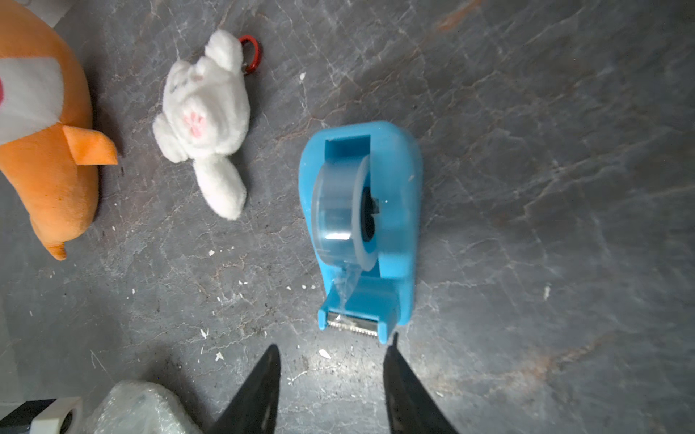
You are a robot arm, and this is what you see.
To group a napkin with the bubble wrap at (x=141, y=407), which side of the photo, right or left, should it be placed on?
Answer: Left
Where should a highlight box go to cover the bubble wrap at (x=141, y=407), left or right?
Answer: Left
